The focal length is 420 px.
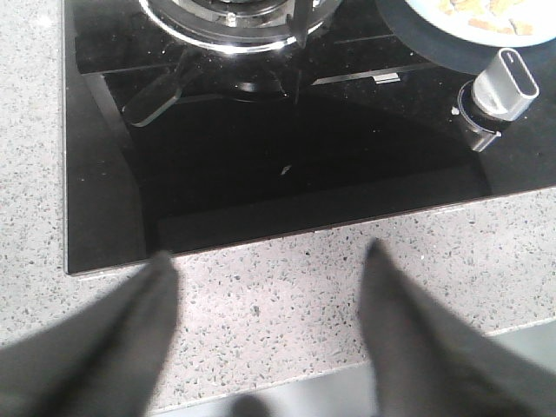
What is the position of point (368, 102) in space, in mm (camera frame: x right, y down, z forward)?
(70, -67, 330)

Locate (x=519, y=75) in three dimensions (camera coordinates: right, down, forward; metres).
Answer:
(0.170, -0.081, 0.303)

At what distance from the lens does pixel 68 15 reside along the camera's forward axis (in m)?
0.353

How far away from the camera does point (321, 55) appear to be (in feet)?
1.140

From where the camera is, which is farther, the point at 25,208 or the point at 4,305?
the point at 25,208

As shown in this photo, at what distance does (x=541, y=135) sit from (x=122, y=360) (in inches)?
13.45

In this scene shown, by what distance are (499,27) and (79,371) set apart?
1.327ft

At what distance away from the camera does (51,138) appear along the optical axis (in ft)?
0.997

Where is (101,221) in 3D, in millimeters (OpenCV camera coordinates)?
(-115, 21, 277)

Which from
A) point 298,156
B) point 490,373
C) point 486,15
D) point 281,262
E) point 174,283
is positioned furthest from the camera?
point 486,15

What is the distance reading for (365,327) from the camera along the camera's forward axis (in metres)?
0.117

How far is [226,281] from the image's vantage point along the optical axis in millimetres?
266

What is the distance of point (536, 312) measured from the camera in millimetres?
269

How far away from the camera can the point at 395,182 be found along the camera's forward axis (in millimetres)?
301

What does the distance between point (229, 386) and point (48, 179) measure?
0.180 m

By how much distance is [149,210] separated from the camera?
0.281 metres

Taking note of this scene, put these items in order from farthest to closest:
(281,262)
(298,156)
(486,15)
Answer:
(486,15), (298,156), (281,262)

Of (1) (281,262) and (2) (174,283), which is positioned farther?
(1) (281,262)

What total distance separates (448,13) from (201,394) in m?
0.346

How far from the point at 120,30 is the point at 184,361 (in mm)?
259

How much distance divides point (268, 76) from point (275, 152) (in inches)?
2.73

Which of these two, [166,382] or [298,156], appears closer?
[166,382]

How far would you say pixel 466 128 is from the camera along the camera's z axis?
32.4 cm
